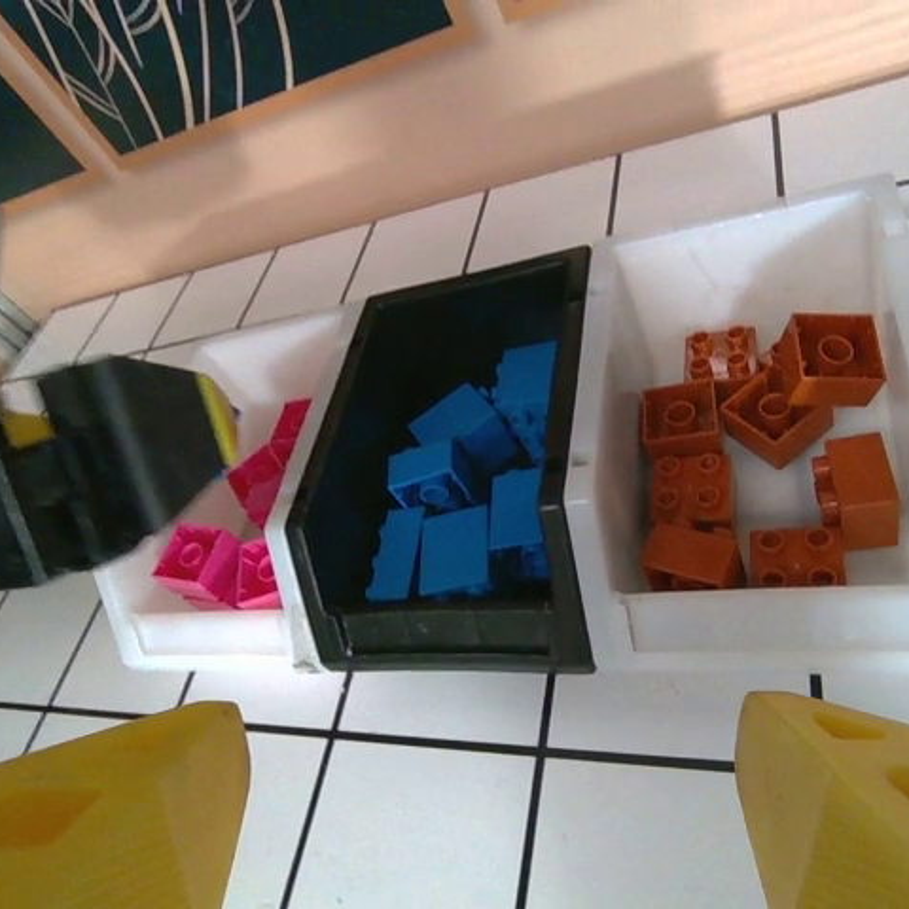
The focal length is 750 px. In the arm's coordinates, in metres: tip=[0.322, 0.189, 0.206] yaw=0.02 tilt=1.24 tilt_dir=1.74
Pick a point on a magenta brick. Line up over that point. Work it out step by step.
Magenta brick: pixel (199, 563)
Going straight down, the gripper lands: below the image
Error right in the image ≈ -0.212 m
Error up in the image ≈ 0.177 m
Image right, in the arm's axes = (cos(yaw), sin(yaw)) = (cos(0.02), sin(0.02)) = (1.000, 0.020)
Image up, in the arm's axes = (-sin(yaw), cos(yaw)) = (-0.020, 1.000)
Move = error right × image right + error up × image up = -0.212 × (1.000, 0.020) + 0.177 × (-0.020, 1.000) = (-0.216, 0.173) m
New position = tip + move = (0.322, 0.189) + (-0.216, 0.173) = (0.106, 0.362) m
Distance to move = √((-0.216)² + 0.173²) = 0.277 m
Lined up before the move (within 0.02 m)? 0.277 ≥ 0.02, so no
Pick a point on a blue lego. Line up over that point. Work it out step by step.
Blue lego: pixel (453, 538)
Going straight down, the gripper lands: below the image
Error right in the image ≈ -0.079 m
Error up in the image ≈ 0.159 m
Image right, in the arm's axes = (cos(yaw), sin(yaw)) = (cos(0.02), sin(0.02)) = (1.000, 0.020)
Image up, in the arm's axes = (-sin(yaw), cos(yaw)) = (-0.020, 1.000)
Move = error right × image right + error up × image up = -0.079 × (1.000, 0.020) + 0.159 × (-0.020, 1.000) = (-0.082, 0.157) m
New position = tip + move = (0.322, 0.189) + (-0.082, 0.157) = (0.240, 0.346) m
Distance to move = √((-0.082)² + 0.157²) = 0.177 m
Lined up before the move (within 0.02 m)? 0.177 ≥ 0.02, so no
